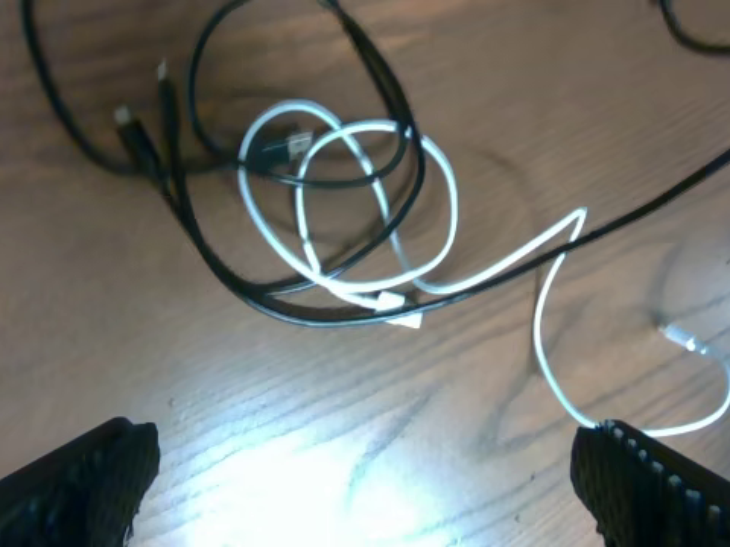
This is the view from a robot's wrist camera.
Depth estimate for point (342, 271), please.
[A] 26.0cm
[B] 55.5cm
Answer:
A
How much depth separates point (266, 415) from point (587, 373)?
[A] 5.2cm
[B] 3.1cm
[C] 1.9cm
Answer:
A
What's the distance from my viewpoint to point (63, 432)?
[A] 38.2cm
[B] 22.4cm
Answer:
B
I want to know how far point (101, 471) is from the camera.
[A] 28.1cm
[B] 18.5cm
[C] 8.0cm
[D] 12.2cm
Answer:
C
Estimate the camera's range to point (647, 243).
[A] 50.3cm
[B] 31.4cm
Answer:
B
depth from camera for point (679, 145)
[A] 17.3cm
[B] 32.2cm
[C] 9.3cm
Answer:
B
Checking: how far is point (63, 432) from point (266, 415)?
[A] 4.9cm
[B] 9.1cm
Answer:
B
